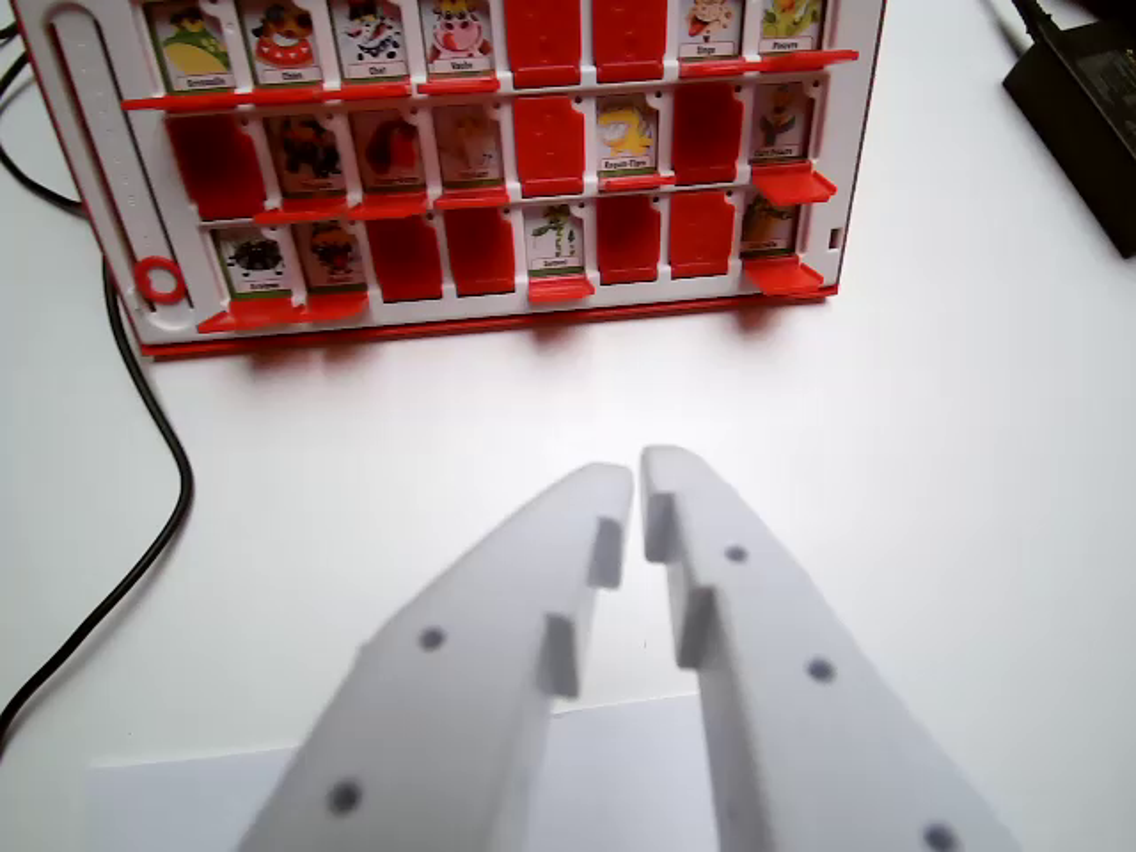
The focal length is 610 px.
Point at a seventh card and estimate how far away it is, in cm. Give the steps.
Pixel: (710, 27)
Opposite edges: (680, 30), (741, 30)
Span in pixels = 741 - 680 = 61 px
Real span ≈ 2.3 cm
Depth = focal length · real span / span in pixels = 610 · 2.3 / 61 = 23.0 cm
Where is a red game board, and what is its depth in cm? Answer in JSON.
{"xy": [480, 160], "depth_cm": 24.8}
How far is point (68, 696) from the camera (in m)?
0.219
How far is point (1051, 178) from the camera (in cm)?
31.7
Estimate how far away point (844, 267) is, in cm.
29.8
